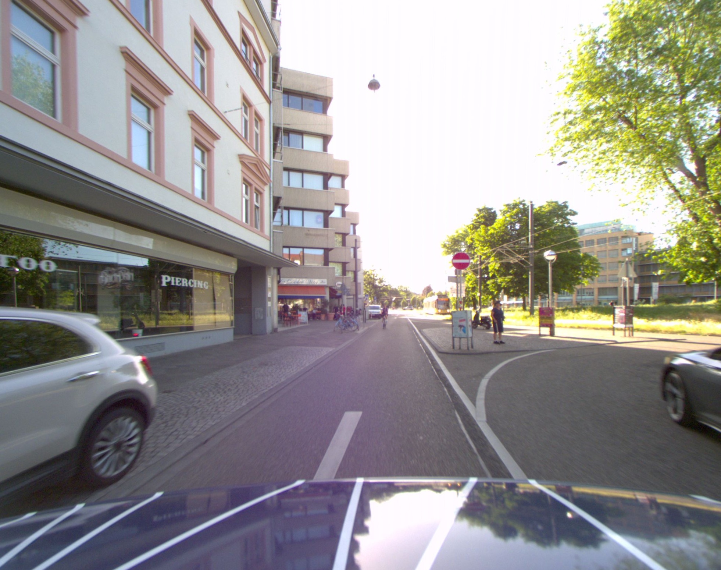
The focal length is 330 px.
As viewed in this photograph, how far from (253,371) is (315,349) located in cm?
467

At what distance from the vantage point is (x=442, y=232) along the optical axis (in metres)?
57.1

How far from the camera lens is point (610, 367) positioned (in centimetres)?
795

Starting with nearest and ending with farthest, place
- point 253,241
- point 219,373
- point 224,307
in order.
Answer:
point 219,373 < point 224,307 < point 253,241

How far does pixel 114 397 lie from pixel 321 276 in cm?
3158

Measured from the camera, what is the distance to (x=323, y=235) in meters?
34.7

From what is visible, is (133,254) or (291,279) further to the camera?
(291,279)

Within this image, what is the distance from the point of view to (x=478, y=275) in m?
46.5

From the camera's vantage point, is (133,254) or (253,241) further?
(253,241)

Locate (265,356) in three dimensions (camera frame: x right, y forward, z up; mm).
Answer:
(-3192, 11102, -2398)

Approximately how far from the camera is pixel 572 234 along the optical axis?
44205 mm

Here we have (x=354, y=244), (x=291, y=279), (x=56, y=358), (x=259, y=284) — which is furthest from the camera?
(x=354, y=244)

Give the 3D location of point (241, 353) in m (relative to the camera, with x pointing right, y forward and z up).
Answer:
(-4.09, 11.40, -2.38)

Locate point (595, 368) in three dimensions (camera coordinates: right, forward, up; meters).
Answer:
(5.65, 7.89, -2.02)

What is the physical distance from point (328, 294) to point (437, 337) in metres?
20.2

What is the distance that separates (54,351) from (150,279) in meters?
11.1

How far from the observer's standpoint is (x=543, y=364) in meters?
8.60

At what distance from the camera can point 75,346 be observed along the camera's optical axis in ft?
9.32

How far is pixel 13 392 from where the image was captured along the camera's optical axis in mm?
2487

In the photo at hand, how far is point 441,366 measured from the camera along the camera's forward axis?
886cm

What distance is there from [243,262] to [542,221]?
34.2 m

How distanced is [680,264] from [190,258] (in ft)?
96.9

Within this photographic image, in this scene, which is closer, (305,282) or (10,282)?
(10,282)
